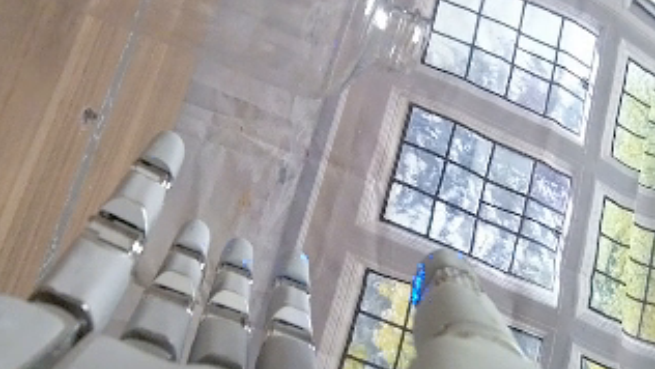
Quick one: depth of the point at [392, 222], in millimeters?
637 millimeters

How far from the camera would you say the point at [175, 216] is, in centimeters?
57.0 centimeters

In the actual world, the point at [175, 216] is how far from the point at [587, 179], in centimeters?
61.1 centimeters

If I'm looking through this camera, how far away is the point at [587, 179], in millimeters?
761 millimeters

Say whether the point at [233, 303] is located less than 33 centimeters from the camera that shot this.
Yes

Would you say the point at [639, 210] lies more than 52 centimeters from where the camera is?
Yes

